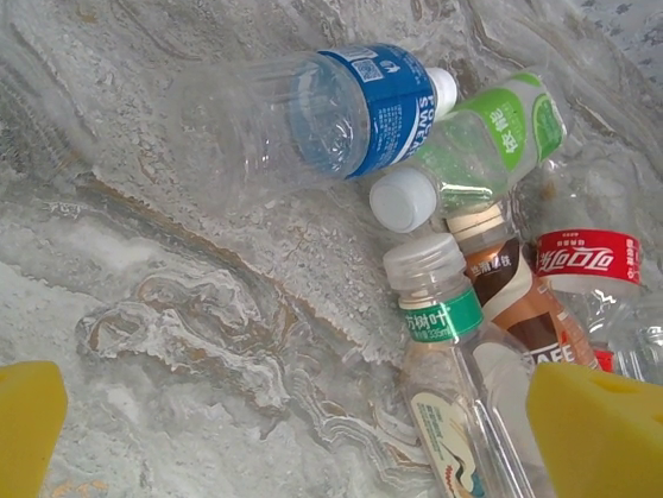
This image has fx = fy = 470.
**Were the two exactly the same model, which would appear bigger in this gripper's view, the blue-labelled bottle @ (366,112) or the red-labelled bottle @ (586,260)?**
the blue-labelled bottle

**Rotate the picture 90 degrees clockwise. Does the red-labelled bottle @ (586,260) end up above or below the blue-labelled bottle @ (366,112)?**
below

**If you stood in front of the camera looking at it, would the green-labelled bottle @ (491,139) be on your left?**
yes

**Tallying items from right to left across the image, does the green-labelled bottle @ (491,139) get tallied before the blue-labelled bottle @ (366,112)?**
yes

